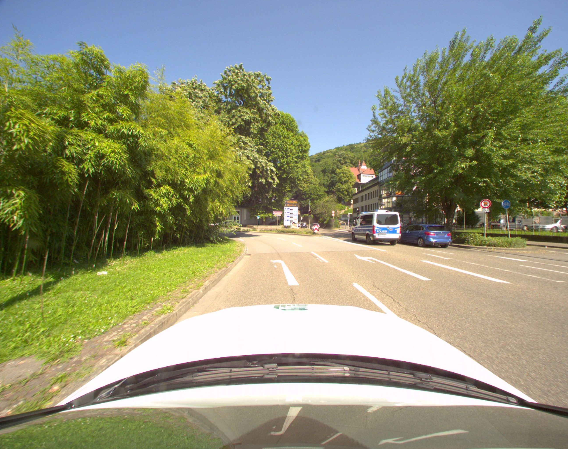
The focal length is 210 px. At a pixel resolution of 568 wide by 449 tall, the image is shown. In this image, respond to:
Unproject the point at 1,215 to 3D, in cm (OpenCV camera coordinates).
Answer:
(-537, -17, 417)

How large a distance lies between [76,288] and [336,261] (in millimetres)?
7516

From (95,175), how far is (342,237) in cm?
2024

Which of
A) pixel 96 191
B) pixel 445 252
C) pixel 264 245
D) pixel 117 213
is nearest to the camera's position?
pixel 96 191

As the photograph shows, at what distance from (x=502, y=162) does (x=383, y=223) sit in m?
6.80

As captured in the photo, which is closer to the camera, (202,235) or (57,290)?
(57,290)

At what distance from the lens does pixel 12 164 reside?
4072 mm

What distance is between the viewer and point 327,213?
168 ft

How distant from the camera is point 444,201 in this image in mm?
17756

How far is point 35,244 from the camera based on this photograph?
5.05m

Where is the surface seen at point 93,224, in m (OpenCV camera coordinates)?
(-5.91, 0.01, 6.76)

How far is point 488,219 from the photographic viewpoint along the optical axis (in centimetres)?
2150

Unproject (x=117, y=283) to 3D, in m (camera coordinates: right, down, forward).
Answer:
(-3.76, 1.31, 4.92)

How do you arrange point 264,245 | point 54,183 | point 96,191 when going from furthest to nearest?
point 264,245 > point 96,191 > point 54,183

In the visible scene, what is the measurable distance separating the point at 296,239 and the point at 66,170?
1716cm

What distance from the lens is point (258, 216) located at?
48700 mm

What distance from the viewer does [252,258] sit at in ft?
31.4

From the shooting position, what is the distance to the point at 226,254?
29.8 feet

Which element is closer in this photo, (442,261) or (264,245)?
(442,261)

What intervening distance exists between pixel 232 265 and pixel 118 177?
14.2ft

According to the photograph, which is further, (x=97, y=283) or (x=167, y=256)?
(x=167, y=256)

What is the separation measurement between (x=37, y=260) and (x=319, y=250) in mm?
10229

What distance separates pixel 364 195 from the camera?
65.6 metres
